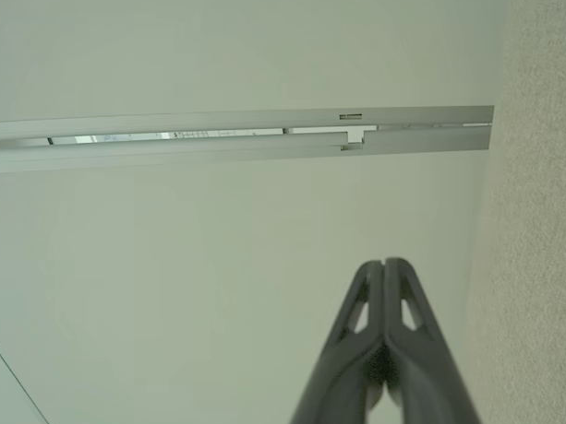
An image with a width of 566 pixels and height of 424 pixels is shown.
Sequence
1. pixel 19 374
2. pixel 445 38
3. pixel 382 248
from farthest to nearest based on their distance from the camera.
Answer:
pixel 19 374 > pixel 382 248 > pixel 445 38

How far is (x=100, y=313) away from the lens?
2.895 ft

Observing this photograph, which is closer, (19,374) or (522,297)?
(522,297)

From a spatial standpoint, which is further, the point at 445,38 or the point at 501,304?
the point at 445,38

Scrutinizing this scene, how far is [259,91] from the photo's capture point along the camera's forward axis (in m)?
0.67

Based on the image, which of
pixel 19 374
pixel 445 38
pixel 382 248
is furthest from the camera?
pixel 19 374

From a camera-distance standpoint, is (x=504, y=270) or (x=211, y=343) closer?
(x=504, y=270)

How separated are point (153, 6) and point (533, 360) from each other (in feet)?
1.99

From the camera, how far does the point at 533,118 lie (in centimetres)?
27.2

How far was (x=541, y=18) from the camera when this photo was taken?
26.2cm

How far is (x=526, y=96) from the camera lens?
283mm

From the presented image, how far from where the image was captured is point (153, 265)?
82.2cm

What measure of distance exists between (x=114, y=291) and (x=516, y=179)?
738 millimetres

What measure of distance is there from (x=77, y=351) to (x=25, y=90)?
19.38 inches

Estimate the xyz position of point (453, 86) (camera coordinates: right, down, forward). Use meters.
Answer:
(0.248, -0.185, 0.639)

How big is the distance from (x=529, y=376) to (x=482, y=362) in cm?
11.7

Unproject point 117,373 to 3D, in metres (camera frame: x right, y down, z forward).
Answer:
(-0.324, 0.324, 0.953)

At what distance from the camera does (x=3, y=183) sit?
76.9 centimetres

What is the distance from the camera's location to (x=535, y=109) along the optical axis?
267mm

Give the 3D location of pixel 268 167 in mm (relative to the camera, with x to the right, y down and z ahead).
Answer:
(-20, -68, 718)

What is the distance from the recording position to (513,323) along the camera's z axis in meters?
0.31

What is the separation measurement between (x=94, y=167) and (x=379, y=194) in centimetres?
43.6

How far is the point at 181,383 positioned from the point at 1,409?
15.38 inches
